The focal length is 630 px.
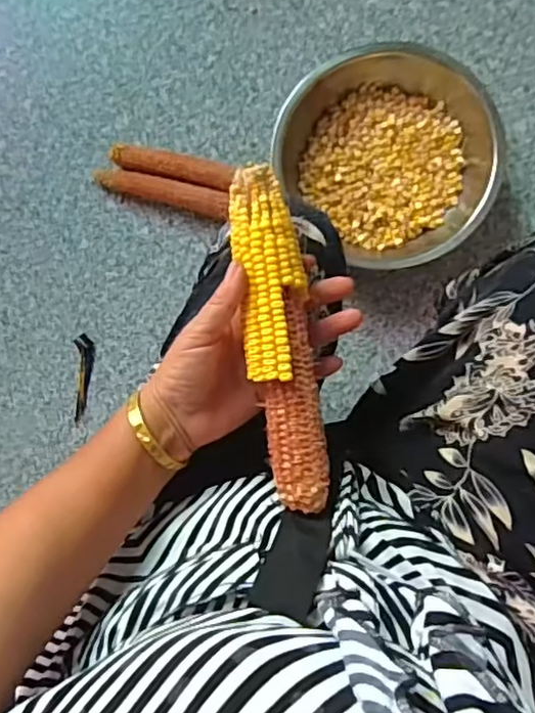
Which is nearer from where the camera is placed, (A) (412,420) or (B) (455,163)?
(A) (412,420)

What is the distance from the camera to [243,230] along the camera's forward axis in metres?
0.40

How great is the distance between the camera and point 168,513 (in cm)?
41.0

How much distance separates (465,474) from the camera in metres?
0.45

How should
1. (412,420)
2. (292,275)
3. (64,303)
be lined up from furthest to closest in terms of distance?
(64,303) > (412,420) > (292,275)

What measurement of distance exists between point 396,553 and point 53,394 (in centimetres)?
60.3

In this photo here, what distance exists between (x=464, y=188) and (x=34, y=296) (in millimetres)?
601

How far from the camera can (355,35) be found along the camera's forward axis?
0.92 metres

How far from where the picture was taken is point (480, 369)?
0.46m

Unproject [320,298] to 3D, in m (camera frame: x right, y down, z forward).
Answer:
(0.033, -0.037, 0.425)

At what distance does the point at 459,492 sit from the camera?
1.450 feet

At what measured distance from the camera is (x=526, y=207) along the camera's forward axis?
0.89m

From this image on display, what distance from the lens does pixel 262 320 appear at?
0.39 metres

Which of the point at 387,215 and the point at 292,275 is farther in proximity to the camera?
the point at 387,215

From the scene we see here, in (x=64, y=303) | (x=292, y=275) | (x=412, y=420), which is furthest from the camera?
(x=64, y=303)

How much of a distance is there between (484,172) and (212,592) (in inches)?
28.09

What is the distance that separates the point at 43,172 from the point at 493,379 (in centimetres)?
70.7

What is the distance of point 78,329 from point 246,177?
53.0cm

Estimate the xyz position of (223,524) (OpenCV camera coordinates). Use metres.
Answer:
(-0.029, 0.107, 0.390)

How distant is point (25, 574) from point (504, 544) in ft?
1.00

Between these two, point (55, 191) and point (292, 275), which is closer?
point (292, 275)

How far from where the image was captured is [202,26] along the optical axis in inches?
36.01

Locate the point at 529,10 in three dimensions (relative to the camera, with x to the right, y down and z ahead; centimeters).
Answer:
(34.1, -45.6, 92.4)
